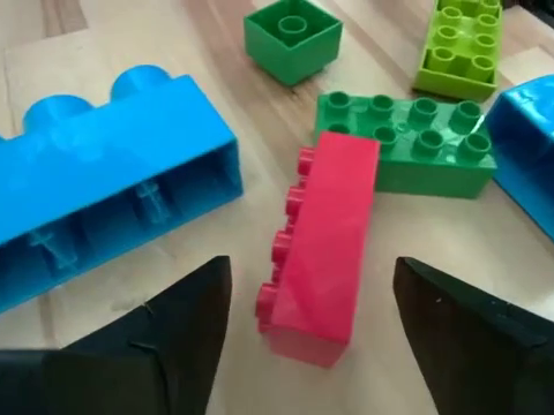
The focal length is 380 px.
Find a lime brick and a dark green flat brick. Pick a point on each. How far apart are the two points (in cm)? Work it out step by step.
Lime brick: pixel (459, 46), depth ~ 16.5 cm
Dark green flat brick: pixel (407, 145), depth ~ 13.2 cm
Difference in the image plane ~ 6.1 cm
Depth difference = 16.5 - 13.2 = 3.3 cm
Straight-line distance = sqrt(difference in the image plane**2 + depth difference**2) = sqrt(6.1**2 + 3.3**2) = 6.9 cm
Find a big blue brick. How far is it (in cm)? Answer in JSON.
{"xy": [62, 208], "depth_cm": 10.3}
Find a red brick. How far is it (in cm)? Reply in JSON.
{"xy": [322, 249], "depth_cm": 9.8}
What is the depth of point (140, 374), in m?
0.05
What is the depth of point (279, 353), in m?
0.11
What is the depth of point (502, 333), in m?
0.06
